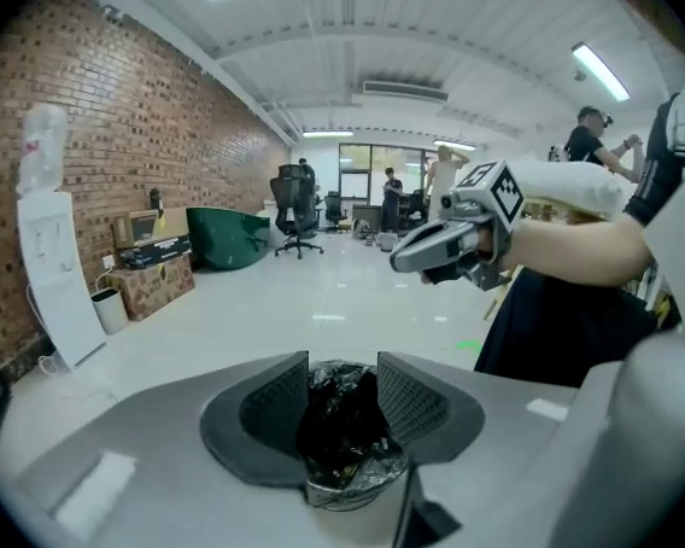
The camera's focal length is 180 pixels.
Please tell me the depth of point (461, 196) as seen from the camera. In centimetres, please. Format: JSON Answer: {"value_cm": 21}
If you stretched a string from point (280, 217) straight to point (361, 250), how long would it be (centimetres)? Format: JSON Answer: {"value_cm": 133}
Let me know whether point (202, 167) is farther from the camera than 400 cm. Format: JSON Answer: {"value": false}
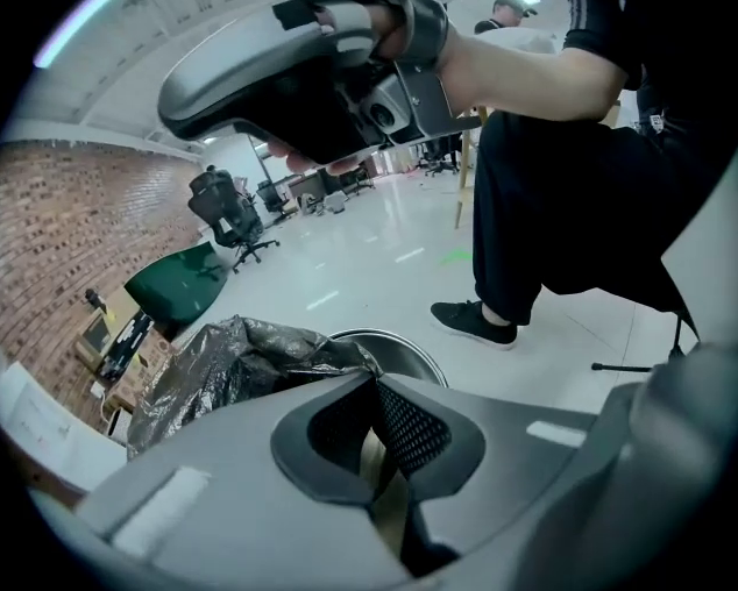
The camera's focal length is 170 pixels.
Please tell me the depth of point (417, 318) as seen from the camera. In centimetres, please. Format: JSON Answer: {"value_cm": 63}
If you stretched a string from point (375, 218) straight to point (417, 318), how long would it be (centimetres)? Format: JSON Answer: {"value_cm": 139}
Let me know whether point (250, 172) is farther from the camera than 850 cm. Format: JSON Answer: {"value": false}
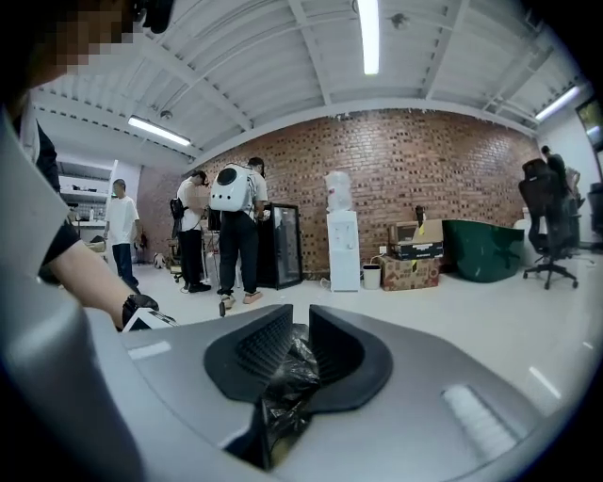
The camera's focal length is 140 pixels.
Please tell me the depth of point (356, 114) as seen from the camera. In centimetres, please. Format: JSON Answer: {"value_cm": 168}
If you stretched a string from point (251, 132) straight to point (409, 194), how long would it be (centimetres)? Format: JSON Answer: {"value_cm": 281}
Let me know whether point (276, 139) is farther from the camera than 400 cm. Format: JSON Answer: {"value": false}
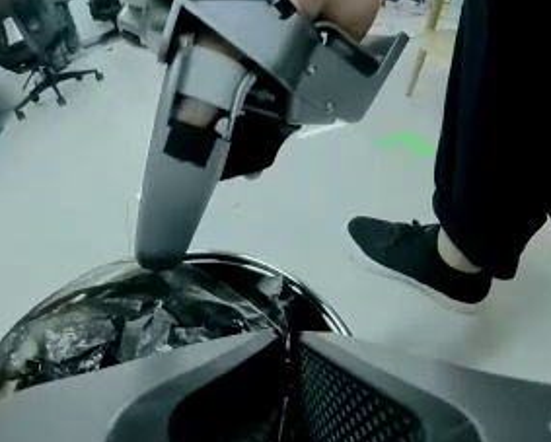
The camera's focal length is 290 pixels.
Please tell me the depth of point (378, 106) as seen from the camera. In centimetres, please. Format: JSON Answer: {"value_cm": 100}
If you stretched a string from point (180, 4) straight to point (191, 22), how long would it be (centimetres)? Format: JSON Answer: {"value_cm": 1}
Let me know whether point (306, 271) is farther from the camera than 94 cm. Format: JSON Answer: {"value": false}
